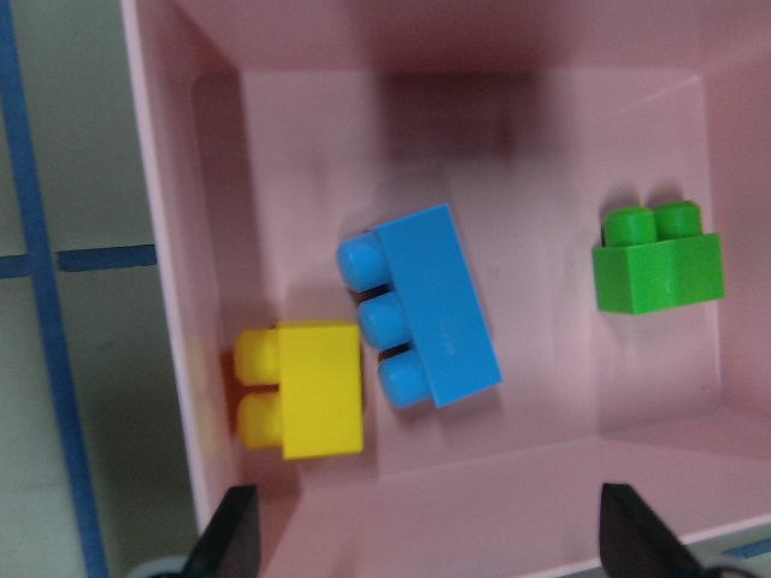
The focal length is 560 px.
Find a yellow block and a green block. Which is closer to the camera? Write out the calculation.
Yellow block: pixel (317, 354), depth ~ 26.3 cm
Green block: pixel (646, 273), depth ~ 30.0 cm
Depths: 26.3 < 30.0
Closer to the camera: yellow block
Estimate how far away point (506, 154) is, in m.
0.316
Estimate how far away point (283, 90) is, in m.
0.289
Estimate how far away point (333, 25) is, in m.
0.249
